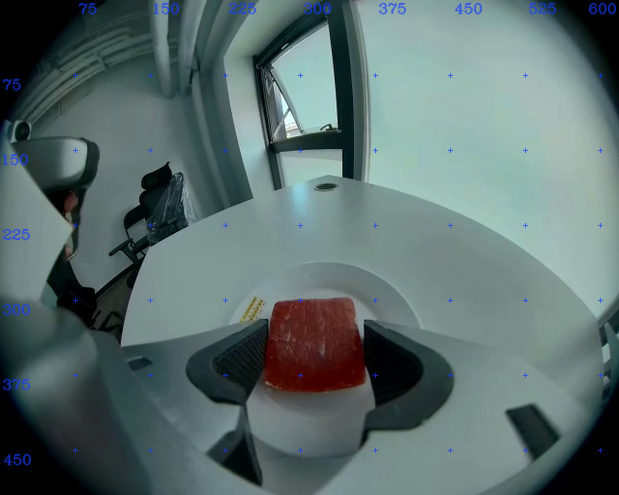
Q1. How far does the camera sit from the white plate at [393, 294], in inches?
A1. 4.2

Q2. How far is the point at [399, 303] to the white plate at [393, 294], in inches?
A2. 0.3

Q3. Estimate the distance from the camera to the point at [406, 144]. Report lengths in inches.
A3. 18.5

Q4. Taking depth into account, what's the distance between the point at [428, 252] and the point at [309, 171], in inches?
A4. 40.3

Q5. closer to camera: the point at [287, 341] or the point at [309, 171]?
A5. point at [287, 341]

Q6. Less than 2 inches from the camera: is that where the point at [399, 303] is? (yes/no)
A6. No.

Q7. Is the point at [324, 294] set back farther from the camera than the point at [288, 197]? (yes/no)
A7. No.

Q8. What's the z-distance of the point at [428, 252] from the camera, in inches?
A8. 5.9

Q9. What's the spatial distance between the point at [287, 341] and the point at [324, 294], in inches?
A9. 1.9

